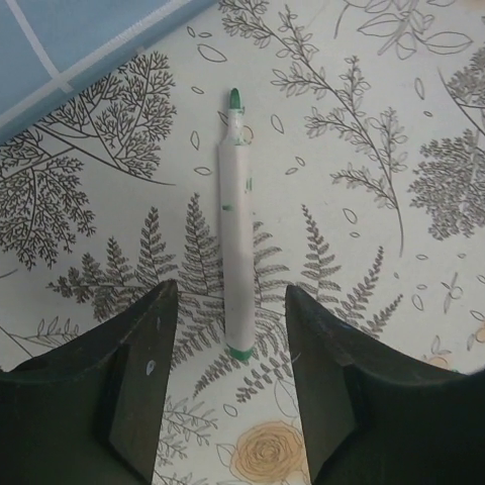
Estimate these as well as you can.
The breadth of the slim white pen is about 1.3cm.
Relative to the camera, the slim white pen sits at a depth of 15.2cm.
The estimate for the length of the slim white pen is 11.4cm.
